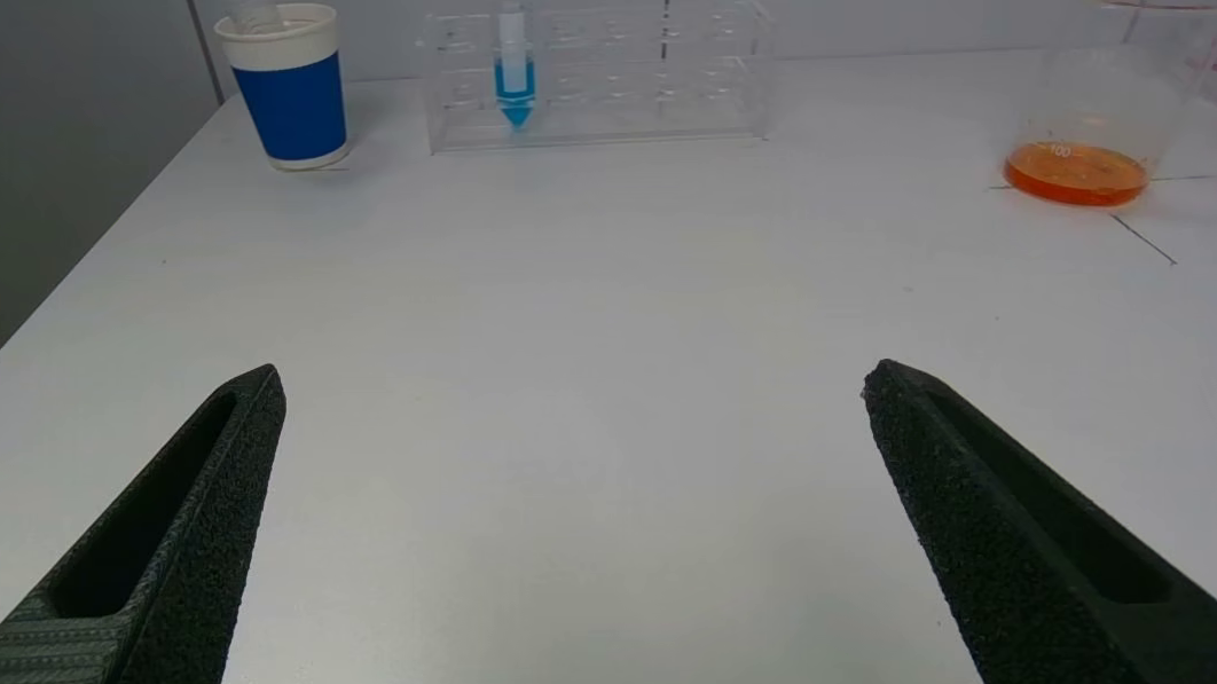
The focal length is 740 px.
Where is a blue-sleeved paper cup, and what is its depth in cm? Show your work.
Pixel: (285, 61)
Opposite edges: (245, 98), (339, 76)
Apparent size = √((339 - 245)² + (98 - 76)²) = 97 px
Real size ≈ 6.3 cm
Depth = focal length × real size / apparent size = 740 × 6.3 / 97 = 48.1 cm
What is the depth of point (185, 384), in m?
0.344
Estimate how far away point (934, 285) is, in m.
0.371
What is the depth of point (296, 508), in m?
0.282
